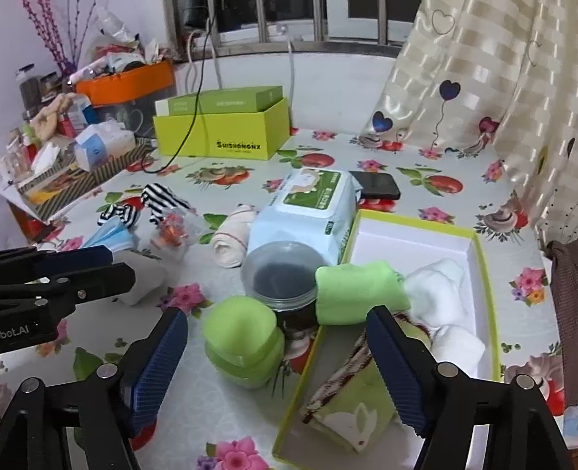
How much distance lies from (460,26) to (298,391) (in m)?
0.57

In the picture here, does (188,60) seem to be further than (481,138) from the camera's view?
Yes

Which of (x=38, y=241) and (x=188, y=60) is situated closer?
(x=38, y=241)

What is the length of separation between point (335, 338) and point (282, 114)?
1.600 ft

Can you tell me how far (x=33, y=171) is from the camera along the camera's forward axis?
569 millimetres

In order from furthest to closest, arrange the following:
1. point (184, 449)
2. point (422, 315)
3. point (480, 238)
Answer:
point (480, 238), point (422, 315), point (184, 449)

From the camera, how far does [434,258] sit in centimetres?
31.6

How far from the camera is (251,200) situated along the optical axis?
43.1cm

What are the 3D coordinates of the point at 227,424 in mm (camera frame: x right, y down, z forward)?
(-45, 144, 185)

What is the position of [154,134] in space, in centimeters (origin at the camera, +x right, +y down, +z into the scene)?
(-38.1, -28.8, 73.6)

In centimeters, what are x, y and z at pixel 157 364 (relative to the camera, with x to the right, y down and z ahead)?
(-4.1, 4.1, 7.9)

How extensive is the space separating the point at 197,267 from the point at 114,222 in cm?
14.1

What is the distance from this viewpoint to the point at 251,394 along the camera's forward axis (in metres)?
0.21

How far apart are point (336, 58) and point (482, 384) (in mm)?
637

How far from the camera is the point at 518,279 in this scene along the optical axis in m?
0.27

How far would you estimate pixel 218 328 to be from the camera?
7.47 inches

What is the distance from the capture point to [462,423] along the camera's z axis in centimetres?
5.1

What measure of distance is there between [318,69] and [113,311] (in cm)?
59.8

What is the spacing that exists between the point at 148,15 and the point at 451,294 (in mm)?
957

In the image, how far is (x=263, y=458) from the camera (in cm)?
16.4

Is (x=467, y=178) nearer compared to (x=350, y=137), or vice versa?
(x=467, y=178)

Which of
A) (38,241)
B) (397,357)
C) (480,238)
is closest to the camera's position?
(397,357)

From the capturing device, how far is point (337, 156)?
1.810 ft
